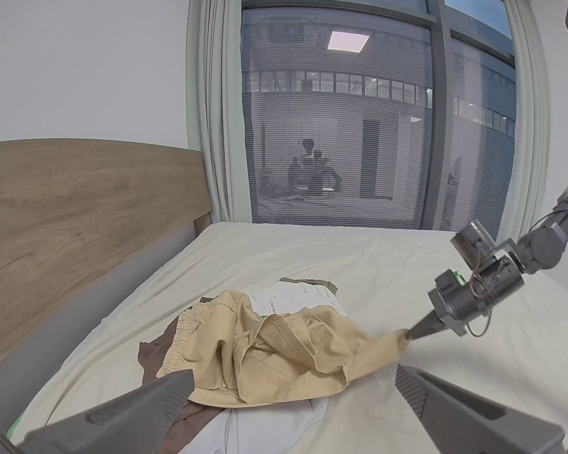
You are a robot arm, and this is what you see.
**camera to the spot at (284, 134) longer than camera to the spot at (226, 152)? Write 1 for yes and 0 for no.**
1

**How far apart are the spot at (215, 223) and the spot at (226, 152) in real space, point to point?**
0.45 meters

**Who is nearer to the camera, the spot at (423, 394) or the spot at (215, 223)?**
The spot at (423, 394)

